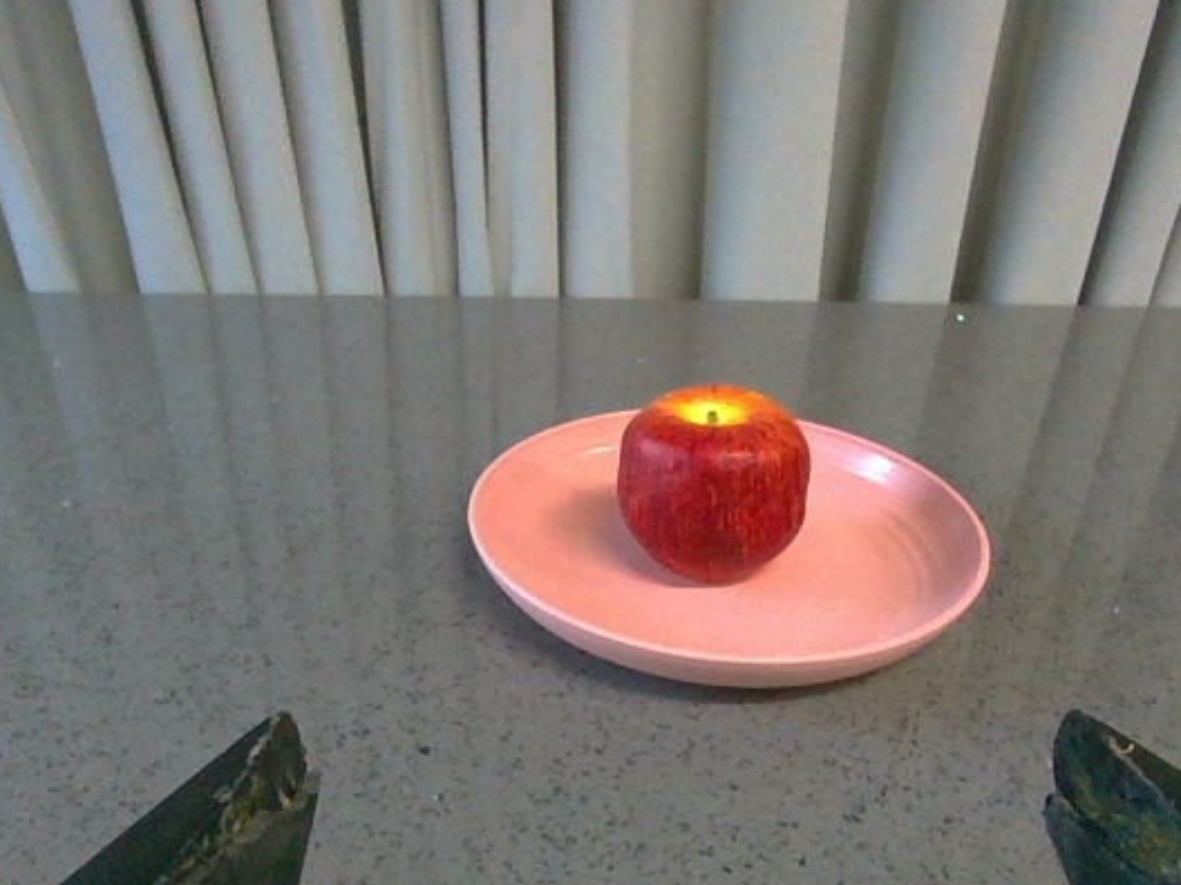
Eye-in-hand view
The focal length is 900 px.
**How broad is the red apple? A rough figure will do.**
7 cm

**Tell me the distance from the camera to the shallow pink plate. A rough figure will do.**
34 cm

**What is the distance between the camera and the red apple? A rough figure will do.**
30 cm

